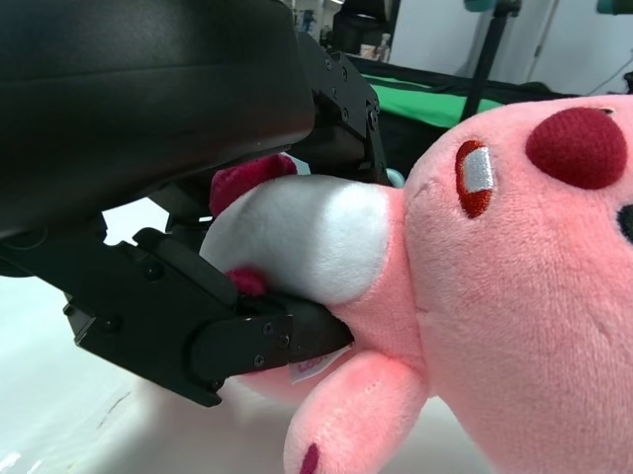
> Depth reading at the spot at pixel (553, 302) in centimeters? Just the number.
7.7
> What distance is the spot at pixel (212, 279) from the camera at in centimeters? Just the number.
9.2
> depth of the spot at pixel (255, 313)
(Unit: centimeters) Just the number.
10.0
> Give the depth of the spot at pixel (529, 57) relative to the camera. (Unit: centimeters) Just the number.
166.6
